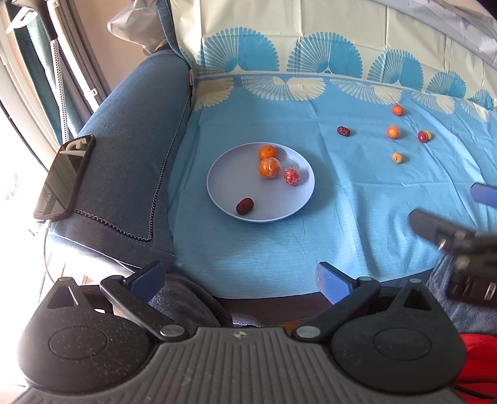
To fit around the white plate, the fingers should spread 20 centimetres.
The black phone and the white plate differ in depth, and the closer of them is the black phone.
